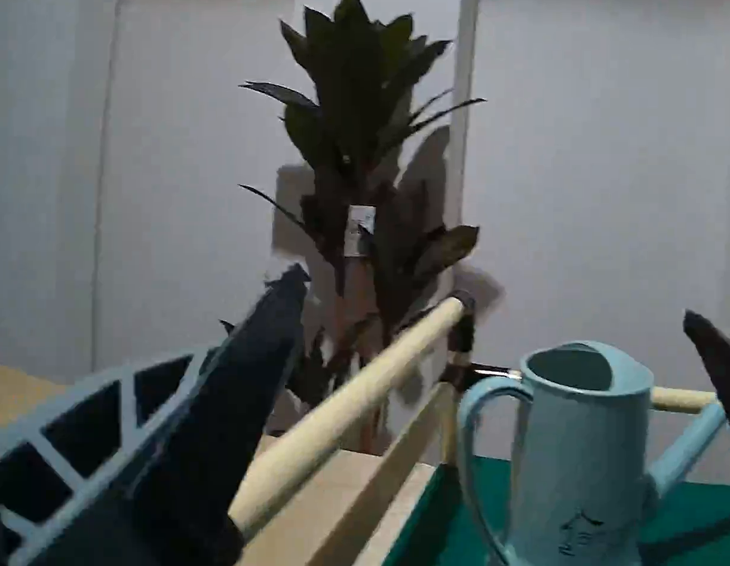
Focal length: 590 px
Depth comparison between pixel (162, 129) and pixel (712, 277): which is farther? pixel (162, 129)
Depth comparison between pixel (349, 393) and pixel (221, 426): which is farther? pixel (349, 393)
Depth comparison between pixel (207, 216) and pixel (417, 438): which is farther? pixel (207, 216)
